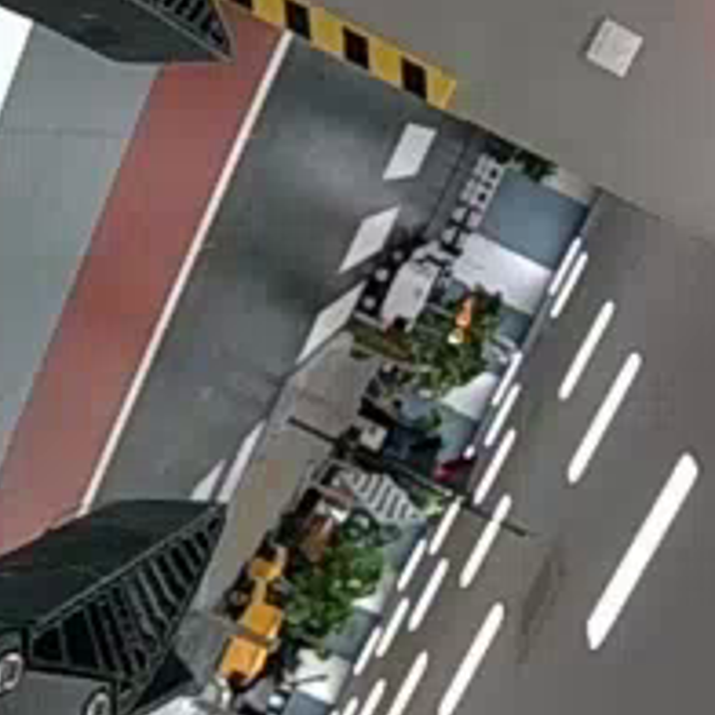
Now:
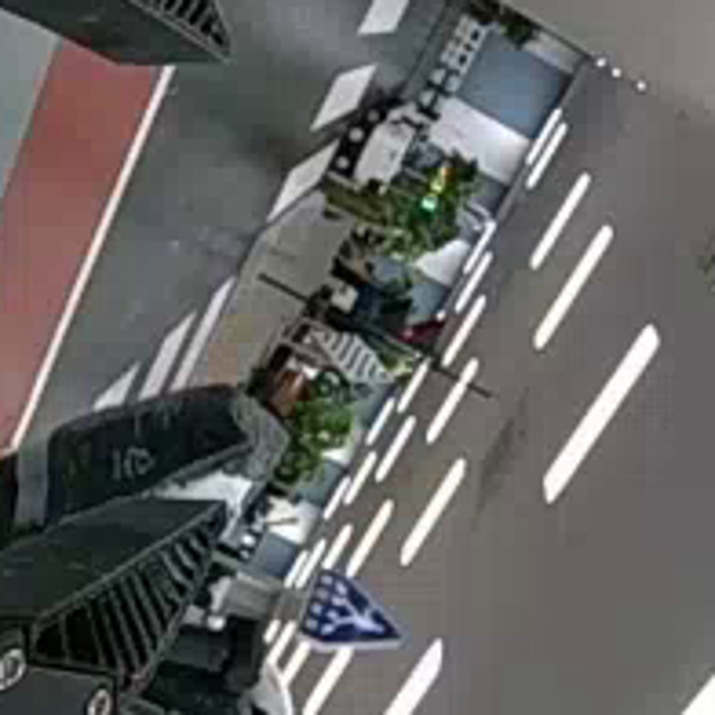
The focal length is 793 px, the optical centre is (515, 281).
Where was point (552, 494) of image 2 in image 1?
[596, 639]
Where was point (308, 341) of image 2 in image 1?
[336, 483]
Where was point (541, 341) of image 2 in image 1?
[575, 474]
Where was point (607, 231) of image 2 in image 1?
[635, 359]
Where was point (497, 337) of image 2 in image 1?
[529, 472]
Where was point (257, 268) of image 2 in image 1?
[286, 412]
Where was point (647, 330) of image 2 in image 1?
[684, 458]
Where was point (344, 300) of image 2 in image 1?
[373, 440]
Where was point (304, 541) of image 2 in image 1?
[335, 700]
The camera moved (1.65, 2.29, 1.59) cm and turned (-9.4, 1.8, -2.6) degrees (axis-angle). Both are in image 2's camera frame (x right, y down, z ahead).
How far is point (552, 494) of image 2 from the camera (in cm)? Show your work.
Same point in image 1: (596, 639)
Lens distortion: small
With the camera's turn undone = (596, 639) rotated by (9.4, -1.8, 2.6) degrees = (554, 494)
Shift in x = 554 - 552 = 2 px, too small to triangulate
Estimated depth ≈ 495.4 cm
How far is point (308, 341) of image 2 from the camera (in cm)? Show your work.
Same point in image 1: (336, 483)
Lens distortion: small
With the camera's turn undone = (336, 483) rotated by (9.4, -1.8, 2.6) degrees = (309, 341)
Shift in x = 309 - 308 = 1 px, too small to triangulate
Estimated depth ≈ 1142.6 cm
